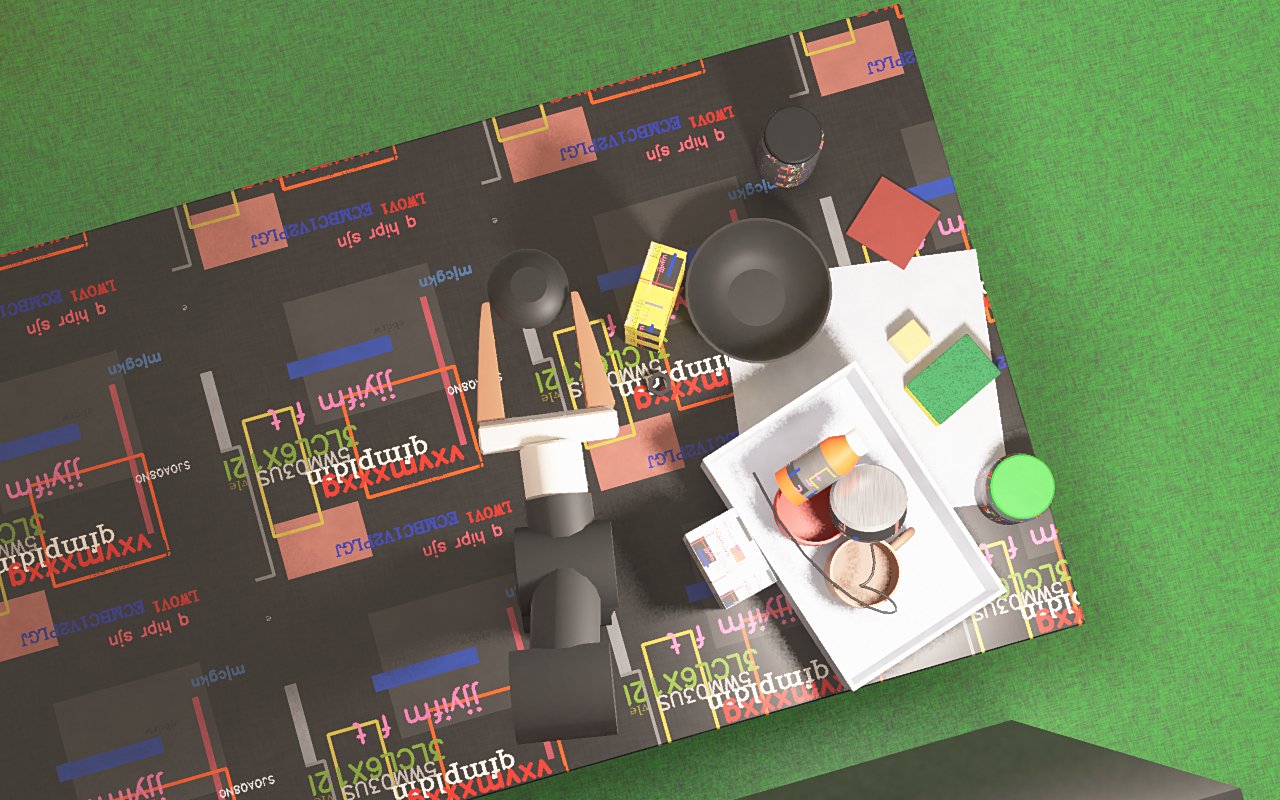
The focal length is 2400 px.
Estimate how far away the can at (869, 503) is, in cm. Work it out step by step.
Real size ≈ 9.0 cm
Opposite edges: (869, 463), (869, 542)
Size in pixels = 542 - 463 = 79 px
Distance = focal length × real size / size in pixels = 2400 × 9.0 / 79 = 273.4 cm
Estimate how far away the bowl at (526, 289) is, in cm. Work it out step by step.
Real size ≈ 8.1 cm
Opposite edges: (487, 289), (568, 289)
Size in pixels = 568 - 487 = 81 px
Distance = focal length × real size / size in pixels = 2400 × 8.1 / 81 = 240.0 cm
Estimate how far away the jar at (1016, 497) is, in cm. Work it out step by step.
Real size ≈ 7.4 cm
Opposite edges: (1003, 457), (1025, 521)
Size in pixels = √((1025 - 1003)² + (521 - 457)²) = 68 px
Distance = focal length × real size / size in pixels = 2400 × 7.4 / 68 = 261.2 cm
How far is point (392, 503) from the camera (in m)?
2.74
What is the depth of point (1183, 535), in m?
3.65
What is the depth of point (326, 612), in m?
2.73
